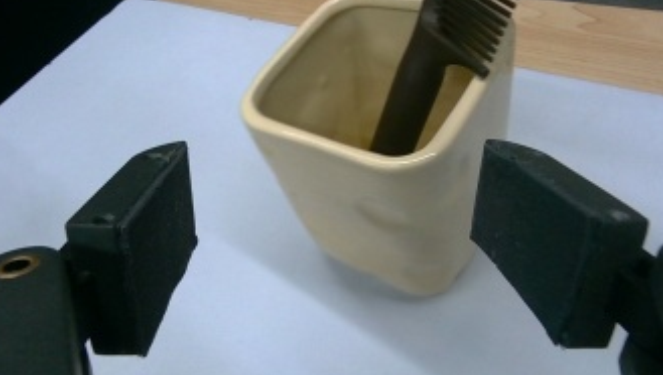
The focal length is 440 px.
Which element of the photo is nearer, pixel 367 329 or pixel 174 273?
pixel 174 273

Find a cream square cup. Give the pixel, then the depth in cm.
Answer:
(381,210), 15.2 cm

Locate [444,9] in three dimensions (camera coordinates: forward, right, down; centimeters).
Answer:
(14.9, 3.8, -6.0)

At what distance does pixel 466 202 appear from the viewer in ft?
0.551

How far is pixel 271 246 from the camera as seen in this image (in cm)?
25.3

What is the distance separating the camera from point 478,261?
221 millimetres

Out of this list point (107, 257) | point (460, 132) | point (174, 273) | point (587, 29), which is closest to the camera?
point (107, 257)

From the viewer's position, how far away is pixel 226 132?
32.0cm

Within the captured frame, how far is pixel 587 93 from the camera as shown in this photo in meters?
0.264

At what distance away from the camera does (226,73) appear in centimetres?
36.2

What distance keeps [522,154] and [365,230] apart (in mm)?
86

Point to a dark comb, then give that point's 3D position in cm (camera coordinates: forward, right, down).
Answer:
[452, 29], at (14.9, 4.0, -5.3)

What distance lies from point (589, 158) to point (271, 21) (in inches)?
10.97

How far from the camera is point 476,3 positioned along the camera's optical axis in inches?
5.52

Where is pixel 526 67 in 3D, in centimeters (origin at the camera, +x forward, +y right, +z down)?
(31.1, 13.5, -8.3)

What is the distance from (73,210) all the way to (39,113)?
152mm

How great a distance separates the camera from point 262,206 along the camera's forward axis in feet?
0.891

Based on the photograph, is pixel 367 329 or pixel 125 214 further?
pixel 367 329

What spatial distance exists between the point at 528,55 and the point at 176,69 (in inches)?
11.33
